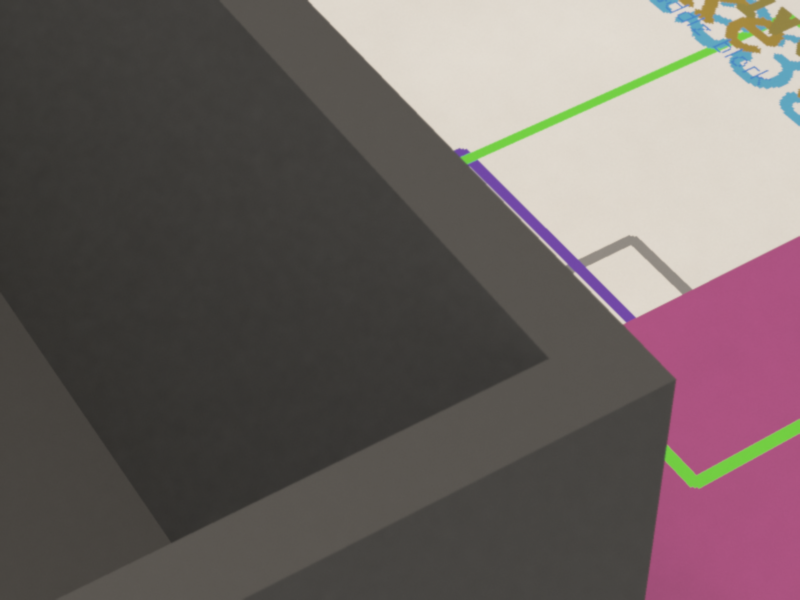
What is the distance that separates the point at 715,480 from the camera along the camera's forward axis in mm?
538

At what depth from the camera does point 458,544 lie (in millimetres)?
267

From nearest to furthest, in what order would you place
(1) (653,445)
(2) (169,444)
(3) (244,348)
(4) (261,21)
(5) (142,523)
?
1. (1) (653,445)
2. (4) (261,21)
3. (3) (244,348)
4. (2) (169,444)
5. (5) (142,523)

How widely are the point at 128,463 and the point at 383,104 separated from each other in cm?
24.0

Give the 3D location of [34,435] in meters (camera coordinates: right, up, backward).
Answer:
(-0.101, -0.037, -0.547)

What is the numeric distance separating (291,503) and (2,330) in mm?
334

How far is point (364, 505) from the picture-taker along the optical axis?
0.256 m

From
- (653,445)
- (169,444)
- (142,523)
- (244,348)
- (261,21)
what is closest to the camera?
(653,445)

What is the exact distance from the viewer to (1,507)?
53.0 cm

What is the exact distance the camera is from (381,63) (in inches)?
26.06

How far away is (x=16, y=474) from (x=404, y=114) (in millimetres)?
263

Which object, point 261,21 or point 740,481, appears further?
point 740,481

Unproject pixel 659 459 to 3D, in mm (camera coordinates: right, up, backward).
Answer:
(37, -23, -282)

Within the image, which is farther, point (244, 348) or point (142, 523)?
point (142, 523)

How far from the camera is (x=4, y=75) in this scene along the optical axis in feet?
1.564

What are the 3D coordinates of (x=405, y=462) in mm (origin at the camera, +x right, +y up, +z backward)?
(1, -21, -261)

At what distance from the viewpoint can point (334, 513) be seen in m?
0.255

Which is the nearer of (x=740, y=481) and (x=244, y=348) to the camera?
(x=244, y=348)

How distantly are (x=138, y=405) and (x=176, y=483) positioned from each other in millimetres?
22

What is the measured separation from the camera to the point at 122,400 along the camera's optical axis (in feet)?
1.656

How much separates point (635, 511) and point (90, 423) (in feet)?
0.942

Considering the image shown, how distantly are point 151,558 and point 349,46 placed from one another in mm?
105

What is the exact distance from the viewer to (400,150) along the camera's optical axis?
30.4 cm
